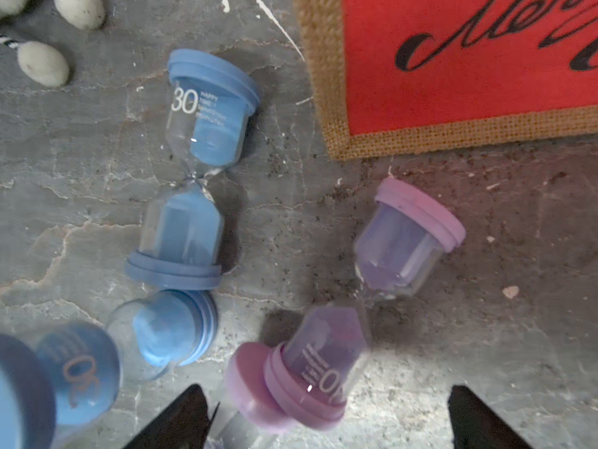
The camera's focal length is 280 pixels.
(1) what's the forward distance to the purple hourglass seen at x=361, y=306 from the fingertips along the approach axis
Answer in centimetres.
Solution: The purple hourglass seen at x=361, y=306: 6.1cm.
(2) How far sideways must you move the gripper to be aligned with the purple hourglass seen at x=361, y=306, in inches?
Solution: My estimate is 0.6in right.
